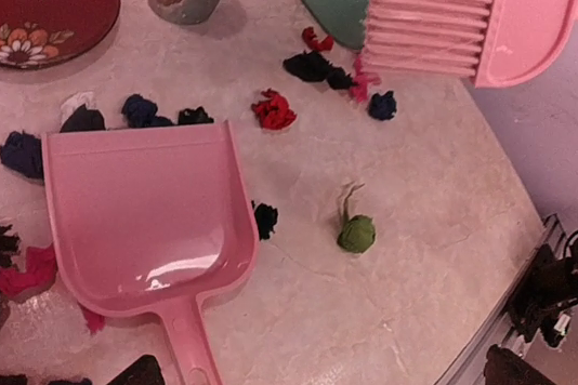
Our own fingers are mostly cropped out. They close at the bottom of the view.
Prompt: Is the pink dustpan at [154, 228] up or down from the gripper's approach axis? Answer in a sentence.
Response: In the tool frame, pointing straight at the pink dustpan at [154, 228] requires the gripper to move down.

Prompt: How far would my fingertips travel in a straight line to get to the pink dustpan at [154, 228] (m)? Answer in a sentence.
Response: From the end effector fingertips to the pink dustpan at [154, 228] it is 0.198 meters.

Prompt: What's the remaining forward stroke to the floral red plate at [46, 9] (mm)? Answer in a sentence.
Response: The gripper's remaining advance to be level with the floral red plate at [46, 9] is 249 millimeters.

